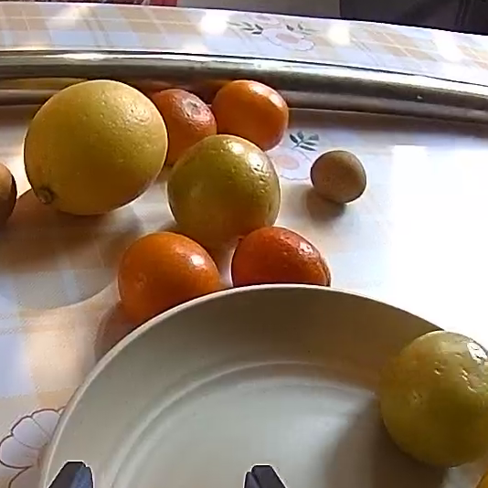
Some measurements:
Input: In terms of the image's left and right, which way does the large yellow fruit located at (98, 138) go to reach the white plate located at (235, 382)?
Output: right
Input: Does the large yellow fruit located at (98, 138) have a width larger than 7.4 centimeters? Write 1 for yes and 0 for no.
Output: 0
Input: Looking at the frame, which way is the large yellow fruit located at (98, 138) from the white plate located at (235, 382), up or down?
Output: up
